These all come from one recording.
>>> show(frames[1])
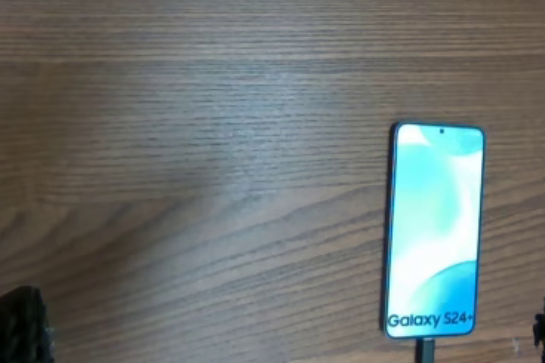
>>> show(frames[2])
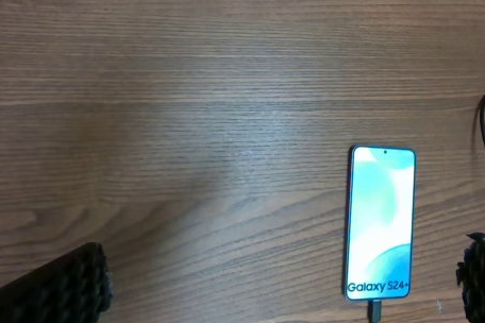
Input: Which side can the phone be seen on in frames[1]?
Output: Right.
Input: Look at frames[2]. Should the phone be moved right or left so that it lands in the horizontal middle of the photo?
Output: Left.
